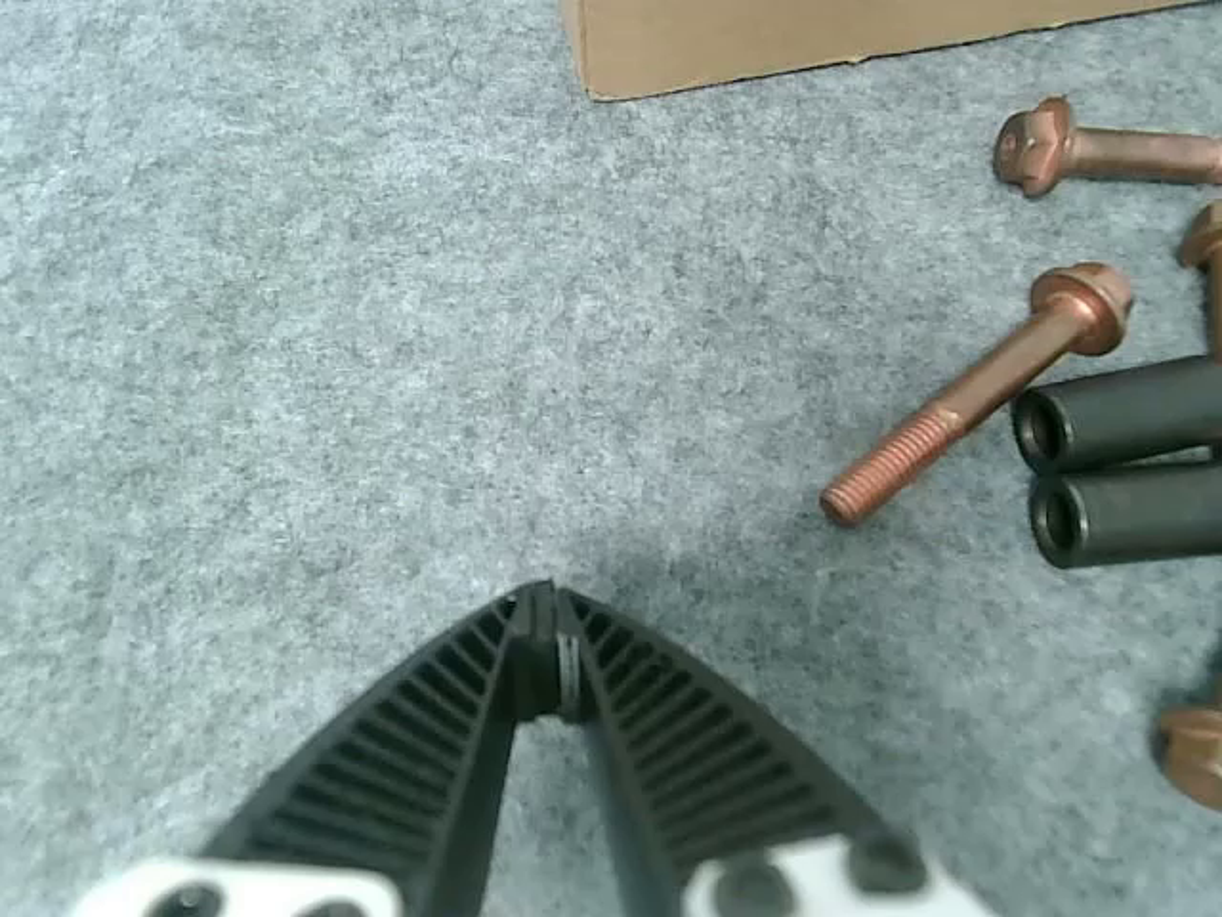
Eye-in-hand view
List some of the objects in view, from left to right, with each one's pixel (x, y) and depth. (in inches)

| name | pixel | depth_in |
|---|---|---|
| copper flange bolt | [1039, 148] | 7.3 |
| copper flange bolt | [1083, 308] | 6.7 |
| black metal tube | [1100, 421] | 6.3 |
| black metal tube | [1154, 511] | 6.0 |
| copper flange bolt | [1192, 761] | 5.6 |
| copper flange bolt | [1201, 247] | 7.2 |

